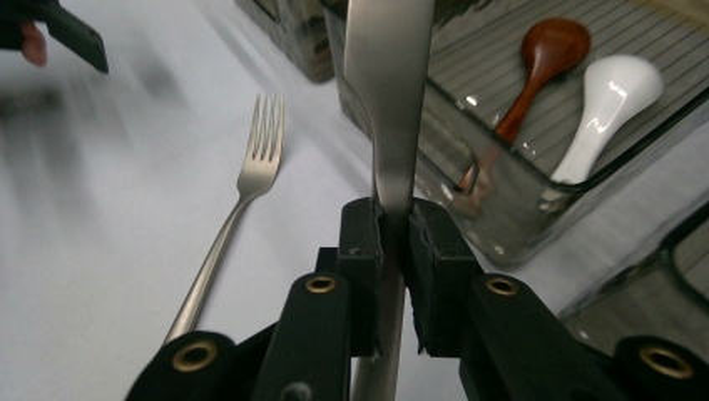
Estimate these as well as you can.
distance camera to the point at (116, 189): 9.1 in
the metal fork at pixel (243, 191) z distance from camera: 8.5 in
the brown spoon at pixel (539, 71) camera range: 9.1 in
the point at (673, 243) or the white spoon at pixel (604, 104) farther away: the white spoon at pixel (604, 104)
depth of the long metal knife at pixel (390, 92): 3.5 in
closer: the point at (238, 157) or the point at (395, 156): the point at (395, 156)
